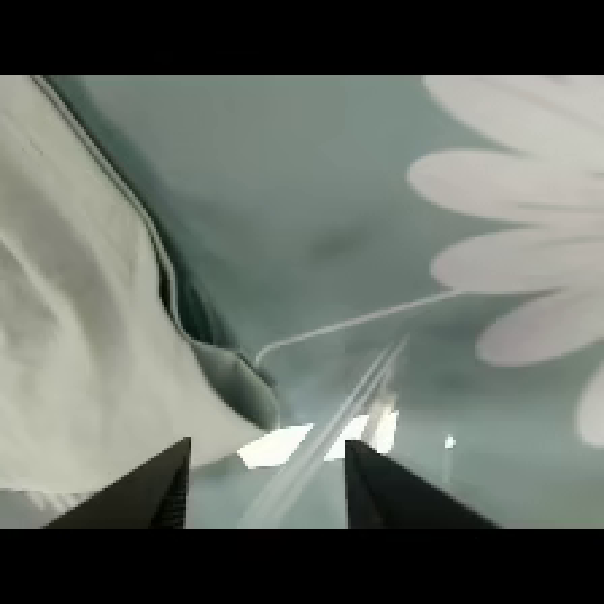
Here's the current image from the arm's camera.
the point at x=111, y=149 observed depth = 192 millimetres.
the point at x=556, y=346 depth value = 152 millimetres.
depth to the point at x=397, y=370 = 183 millimetres.
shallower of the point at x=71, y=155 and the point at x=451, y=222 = The point at x=451, y=222.
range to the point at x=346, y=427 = 206 millimetres.
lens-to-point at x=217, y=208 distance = 184 millimetres.
